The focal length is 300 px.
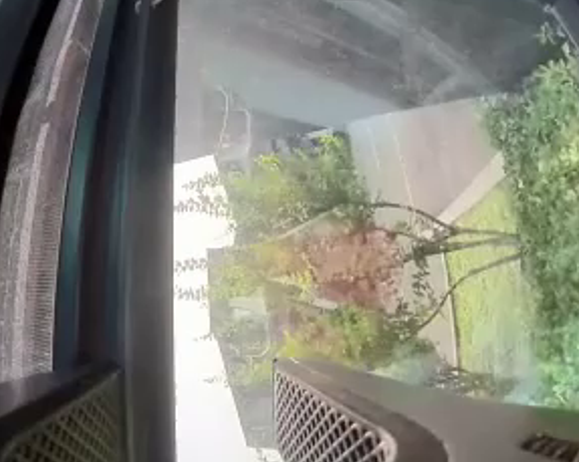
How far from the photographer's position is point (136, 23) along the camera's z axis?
4.83 inches

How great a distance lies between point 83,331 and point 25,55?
7.05 inches

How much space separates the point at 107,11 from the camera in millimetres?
118

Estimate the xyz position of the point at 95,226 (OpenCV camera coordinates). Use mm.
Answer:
(-72, -1, 100)

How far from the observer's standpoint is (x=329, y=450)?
90 mm

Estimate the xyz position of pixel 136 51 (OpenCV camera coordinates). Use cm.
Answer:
(-7.0, -8.7, 12.0)

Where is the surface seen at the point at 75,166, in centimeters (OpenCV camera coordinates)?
(-8.4, -2.6, 10.1)

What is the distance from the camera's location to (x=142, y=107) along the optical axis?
117mm

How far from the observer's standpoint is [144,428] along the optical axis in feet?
0.321

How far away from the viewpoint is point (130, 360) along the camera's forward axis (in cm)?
9.9

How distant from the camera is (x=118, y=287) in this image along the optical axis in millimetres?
101

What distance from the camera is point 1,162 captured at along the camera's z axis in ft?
0.384

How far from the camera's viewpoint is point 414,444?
6.3 cm
